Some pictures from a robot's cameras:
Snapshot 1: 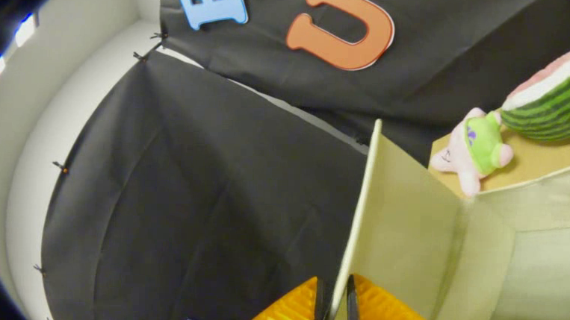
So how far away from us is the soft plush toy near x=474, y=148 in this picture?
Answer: 14.6 in
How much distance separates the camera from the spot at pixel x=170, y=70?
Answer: 39.0 in
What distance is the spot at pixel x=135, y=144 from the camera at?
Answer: 34.8 in
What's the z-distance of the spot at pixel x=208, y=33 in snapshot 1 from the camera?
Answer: 32.4 in
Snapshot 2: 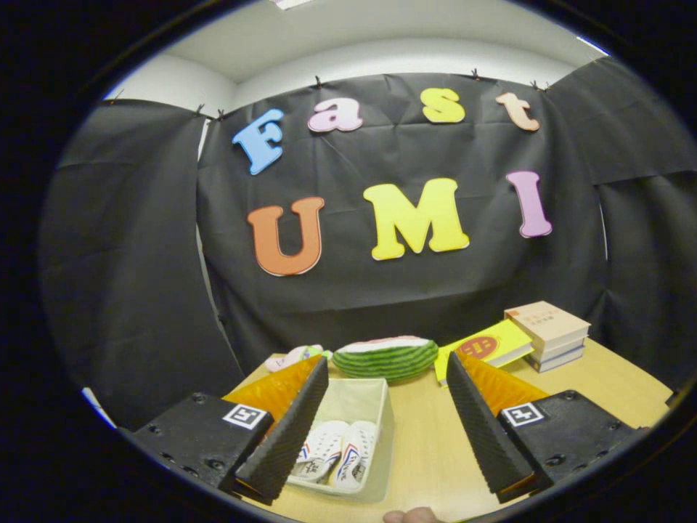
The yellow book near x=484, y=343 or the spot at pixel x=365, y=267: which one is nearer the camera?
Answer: the yellow book near x=484, y=343
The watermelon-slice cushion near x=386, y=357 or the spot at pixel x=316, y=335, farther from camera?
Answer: the spot at pixel x=316, y=335
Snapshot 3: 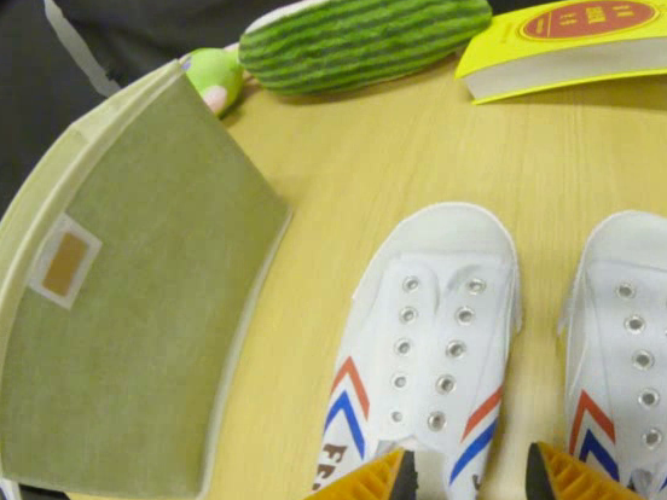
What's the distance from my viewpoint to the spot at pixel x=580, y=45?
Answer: 8.7 in
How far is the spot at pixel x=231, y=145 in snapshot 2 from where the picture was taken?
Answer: 34.9 in
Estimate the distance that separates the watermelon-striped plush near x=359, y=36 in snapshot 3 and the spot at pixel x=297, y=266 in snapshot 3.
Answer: 10.3 in
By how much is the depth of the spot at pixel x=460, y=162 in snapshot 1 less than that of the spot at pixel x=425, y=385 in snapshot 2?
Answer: 3.3 in
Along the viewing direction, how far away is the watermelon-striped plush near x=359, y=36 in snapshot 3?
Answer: 13.2 in
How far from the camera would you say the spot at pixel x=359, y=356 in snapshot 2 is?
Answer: 20.6 in
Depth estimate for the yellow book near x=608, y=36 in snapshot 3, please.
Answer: 8.1 in
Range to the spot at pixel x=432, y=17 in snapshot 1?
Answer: 15.9 in
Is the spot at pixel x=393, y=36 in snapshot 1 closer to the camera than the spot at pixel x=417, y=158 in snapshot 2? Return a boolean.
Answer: true
